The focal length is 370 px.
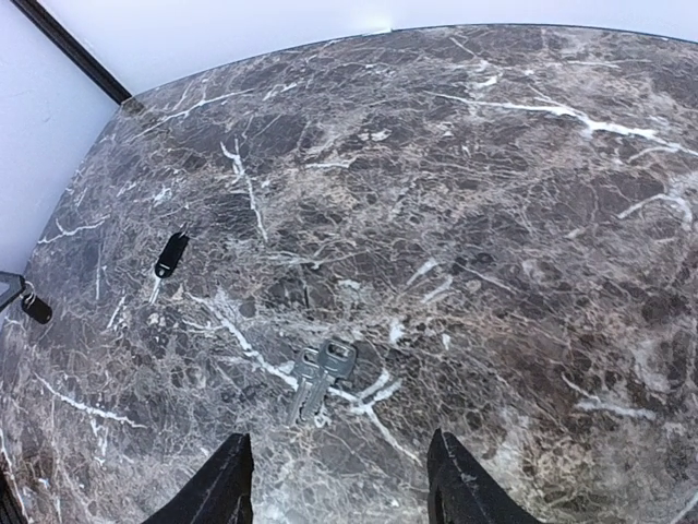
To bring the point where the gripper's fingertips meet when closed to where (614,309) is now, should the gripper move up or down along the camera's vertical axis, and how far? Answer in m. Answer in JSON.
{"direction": "up", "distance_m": 0.026}

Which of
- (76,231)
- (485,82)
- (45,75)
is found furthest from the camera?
(45,75)

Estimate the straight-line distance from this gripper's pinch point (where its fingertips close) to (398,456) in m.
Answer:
0.110

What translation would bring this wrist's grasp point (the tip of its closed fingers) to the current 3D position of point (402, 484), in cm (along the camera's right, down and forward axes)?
(3.4, 6.7, 8.2)

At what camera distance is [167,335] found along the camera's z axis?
29.5 cm

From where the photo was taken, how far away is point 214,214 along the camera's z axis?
1.104 feet

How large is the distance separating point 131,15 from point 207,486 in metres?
0.698

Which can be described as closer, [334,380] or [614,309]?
[614,309]

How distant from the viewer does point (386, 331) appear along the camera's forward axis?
0.723 ft

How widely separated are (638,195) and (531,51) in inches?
6.83

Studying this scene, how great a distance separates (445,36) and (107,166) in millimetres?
540

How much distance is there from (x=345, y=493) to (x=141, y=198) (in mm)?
403

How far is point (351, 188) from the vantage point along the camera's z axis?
0.922ft

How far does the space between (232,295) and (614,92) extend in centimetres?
34.9

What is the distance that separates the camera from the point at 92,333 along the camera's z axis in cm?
34.7

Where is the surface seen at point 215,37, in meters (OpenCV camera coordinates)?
(-0.192, -0.350, 0.487)

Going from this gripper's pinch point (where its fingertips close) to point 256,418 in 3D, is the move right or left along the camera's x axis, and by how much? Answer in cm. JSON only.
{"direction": "left", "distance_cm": 5.4}

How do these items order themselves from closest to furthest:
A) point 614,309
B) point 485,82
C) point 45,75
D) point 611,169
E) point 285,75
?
point 614,309
point 611,169
point 485,82
point 285,75
point 45,75

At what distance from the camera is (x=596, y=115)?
221 millimetres

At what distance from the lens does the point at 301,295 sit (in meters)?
0.257

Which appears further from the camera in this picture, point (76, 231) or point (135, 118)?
point (135, 118)

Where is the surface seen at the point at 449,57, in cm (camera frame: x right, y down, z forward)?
(10.5, -19.5, 30.7)

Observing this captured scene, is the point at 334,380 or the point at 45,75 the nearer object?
the point at 334,380

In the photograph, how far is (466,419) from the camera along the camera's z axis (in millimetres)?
179

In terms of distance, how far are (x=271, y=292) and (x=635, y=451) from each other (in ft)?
0.834

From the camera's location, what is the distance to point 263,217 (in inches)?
12.06

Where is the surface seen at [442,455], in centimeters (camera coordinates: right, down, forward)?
(2.6, 4.8, 8.2)
